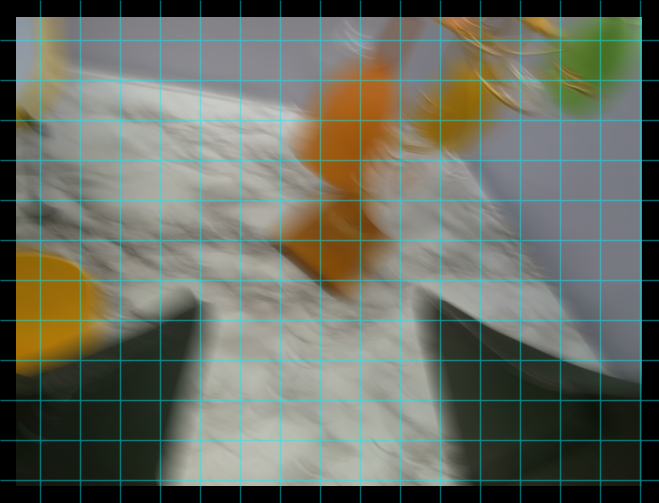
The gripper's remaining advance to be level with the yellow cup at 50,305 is 6.4 cm.
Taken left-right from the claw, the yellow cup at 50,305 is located 19.1 cm left.
